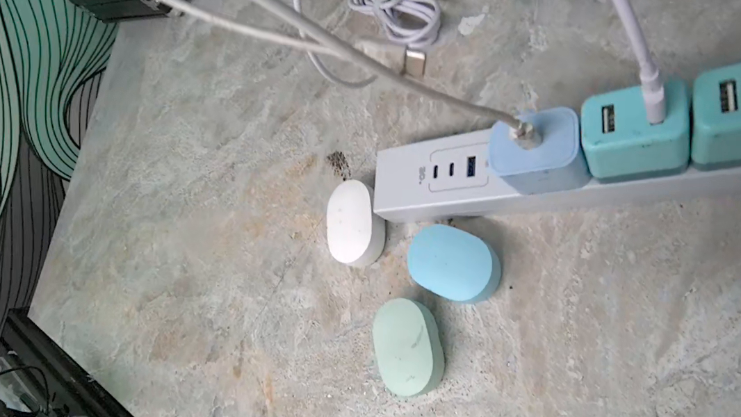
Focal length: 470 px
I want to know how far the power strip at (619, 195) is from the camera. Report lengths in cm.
25.4 cm.
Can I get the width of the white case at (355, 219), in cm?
4.5 cm.
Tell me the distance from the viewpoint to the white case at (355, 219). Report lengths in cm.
33.6 cm.
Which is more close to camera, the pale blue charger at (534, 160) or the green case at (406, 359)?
The pale blue charger.
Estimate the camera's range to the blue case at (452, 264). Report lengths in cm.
28.8 cm.
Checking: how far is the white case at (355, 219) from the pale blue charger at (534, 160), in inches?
5.6 in.
